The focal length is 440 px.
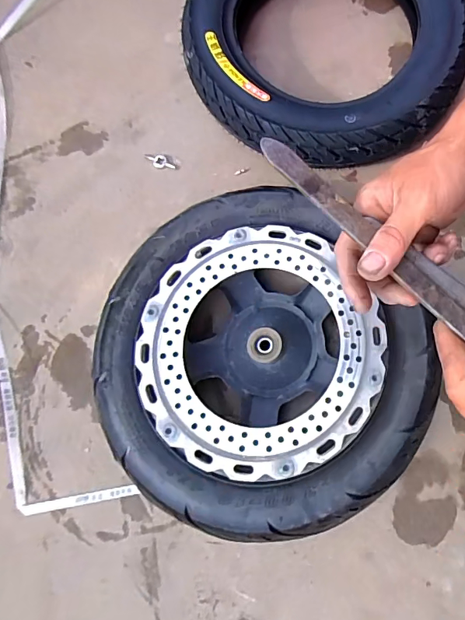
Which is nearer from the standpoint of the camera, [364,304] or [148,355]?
[364,304]

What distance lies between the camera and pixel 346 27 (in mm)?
610

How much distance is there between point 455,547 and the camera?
1.608 ft

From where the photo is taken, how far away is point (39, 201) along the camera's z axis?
2.217 ft

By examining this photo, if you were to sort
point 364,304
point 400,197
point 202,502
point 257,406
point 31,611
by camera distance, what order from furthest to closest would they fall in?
point 31,611
point 257,406
point 202,502
point 364,304
point 400,197

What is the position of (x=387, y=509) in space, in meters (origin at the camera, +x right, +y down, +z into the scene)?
(0.188, 0.231, 0.515)

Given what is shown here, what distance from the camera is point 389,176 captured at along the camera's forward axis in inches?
11.51

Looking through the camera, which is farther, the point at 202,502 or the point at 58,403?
the point at 58,403

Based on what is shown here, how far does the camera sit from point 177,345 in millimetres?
501

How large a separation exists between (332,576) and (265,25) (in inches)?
29.56

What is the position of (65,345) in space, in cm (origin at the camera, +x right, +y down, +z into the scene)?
(-19.5, 3.7, 63.4)

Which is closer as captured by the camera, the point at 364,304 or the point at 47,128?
the point at 364,304

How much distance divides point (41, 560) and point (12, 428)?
151 mm

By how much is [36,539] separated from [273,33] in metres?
0.729

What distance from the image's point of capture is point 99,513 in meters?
0.592

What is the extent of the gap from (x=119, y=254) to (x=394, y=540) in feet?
1.609

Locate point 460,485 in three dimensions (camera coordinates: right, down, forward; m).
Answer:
(0.273, 0.206, 0.495)

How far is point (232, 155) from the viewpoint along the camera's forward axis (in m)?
0.614

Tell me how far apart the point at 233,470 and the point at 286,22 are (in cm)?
62.9

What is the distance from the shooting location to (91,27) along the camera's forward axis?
27.97 inches

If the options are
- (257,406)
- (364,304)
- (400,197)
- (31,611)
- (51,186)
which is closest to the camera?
(400,197)

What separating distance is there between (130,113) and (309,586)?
657 mm

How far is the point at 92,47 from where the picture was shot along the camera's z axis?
0.706m
